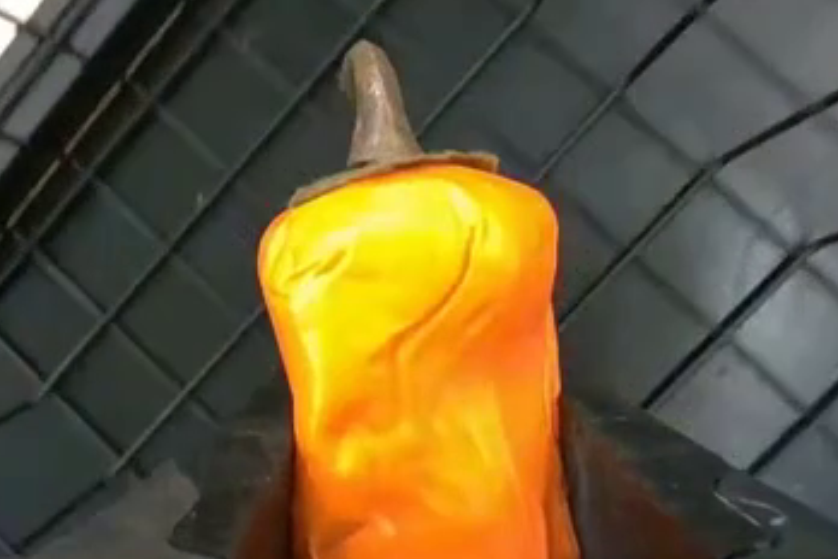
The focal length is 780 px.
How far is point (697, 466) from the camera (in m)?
0.07
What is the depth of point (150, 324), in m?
0.20
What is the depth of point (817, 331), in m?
0.18
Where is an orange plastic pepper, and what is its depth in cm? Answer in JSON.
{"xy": [408, 263], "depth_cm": 8.0}
